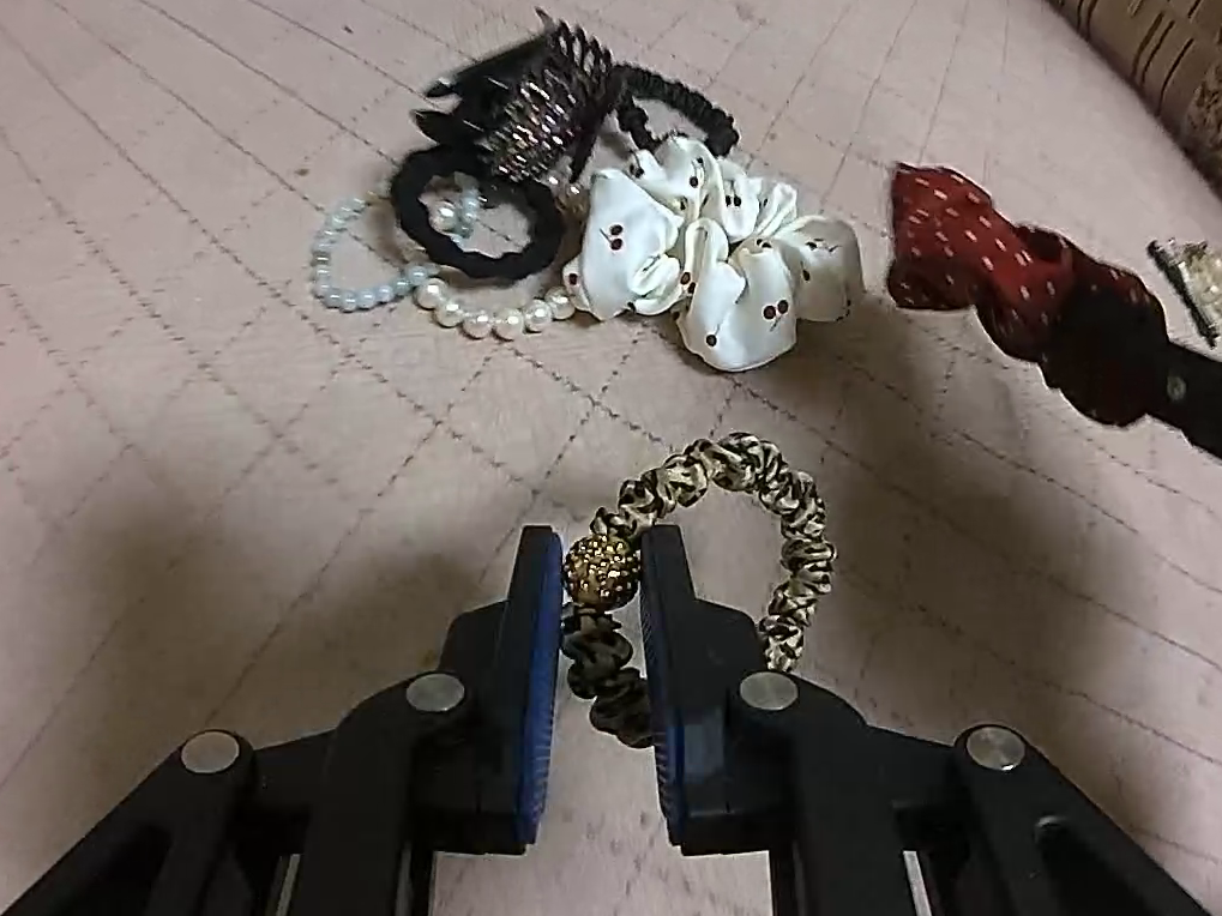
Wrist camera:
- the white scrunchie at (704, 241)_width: 85 mm
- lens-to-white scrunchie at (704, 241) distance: 222 mm
